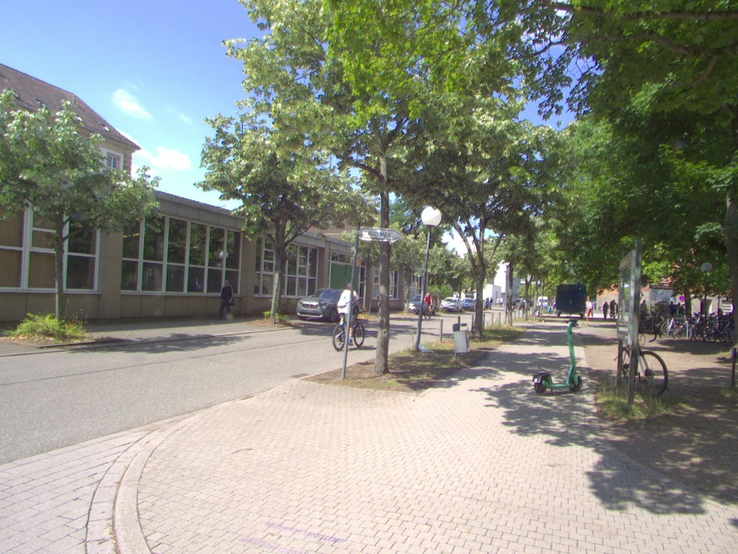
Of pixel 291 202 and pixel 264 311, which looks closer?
pixel 291 202

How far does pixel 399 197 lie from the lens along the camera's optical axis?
344 inches

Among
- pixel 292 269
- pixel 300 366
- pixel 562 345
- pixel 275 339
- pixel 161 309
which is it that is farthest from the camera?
pixel 292 269

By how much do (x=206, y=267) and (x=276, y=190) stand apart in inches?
254

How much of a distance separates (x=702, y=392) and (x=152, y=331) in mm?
14375

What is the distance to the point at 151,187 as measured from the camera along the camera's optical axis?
14.2 m

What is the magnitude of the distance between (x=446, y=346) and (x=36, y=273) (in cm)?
1296

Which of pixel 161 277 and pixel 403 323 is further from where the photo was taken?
pixel 403 323

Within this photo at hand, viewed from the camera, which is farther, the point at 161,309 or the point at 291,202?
the point at 161,309

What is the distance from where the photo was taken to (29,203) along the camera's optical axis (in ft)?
39.7

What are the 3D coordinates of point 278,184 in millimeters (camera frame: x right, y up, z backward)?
(-3083, 3030, -16420)

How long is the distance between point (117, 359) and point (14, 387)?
119 inches

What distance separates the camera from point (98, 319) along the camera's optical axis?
54.7 ft

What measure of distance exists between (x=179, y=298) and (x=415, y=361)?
12.7 meters

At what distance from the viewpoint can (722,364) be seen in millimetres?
11939

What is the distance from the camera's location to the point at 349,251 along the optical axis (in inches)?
1331

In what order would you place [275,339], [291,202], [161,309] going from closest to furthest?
[275,339] → [291,202] → [161,309]

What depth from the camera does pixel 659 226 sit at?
43.7ft

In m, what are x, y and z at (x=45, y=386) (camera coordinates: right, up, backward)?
(-4.78, -1.55, -7.08)

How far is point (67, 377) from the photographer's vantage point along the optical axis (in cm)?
778

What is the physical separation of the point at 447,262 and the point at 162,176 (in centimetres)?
3374

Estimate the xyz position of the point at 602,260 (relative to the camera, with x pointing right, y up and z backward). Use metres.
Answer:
(18.25, 1.24, -36.99)

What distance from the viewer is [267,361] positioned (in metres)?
10.7
